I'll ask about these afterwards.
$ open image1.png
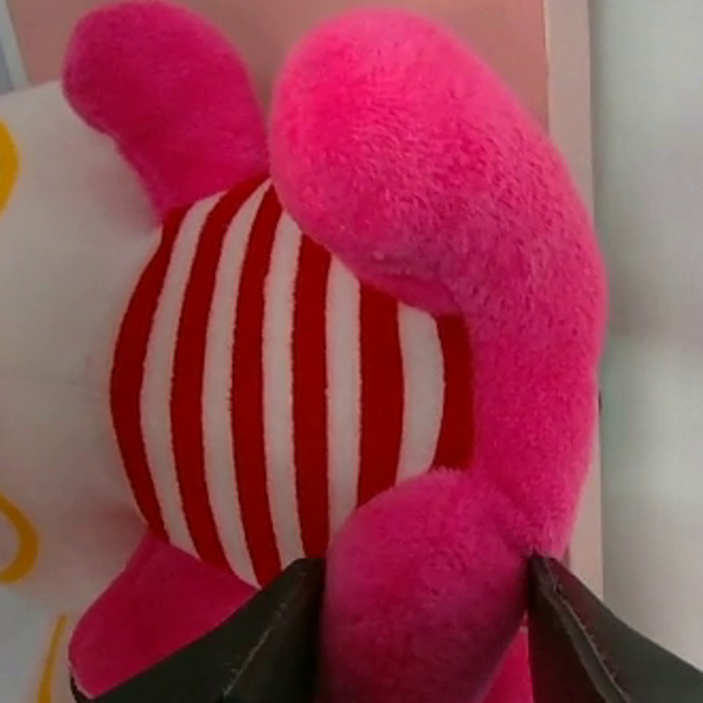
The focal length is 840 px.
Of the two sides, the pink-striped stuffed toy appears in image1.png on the left.
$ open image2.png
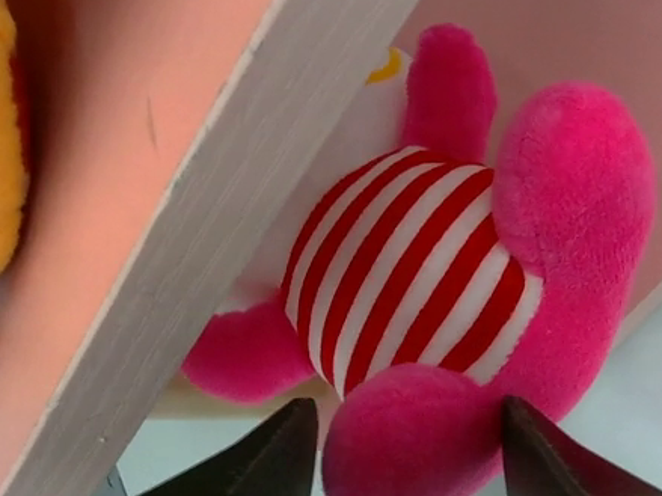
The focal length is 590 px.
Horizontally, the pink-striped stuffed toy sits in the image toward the right.
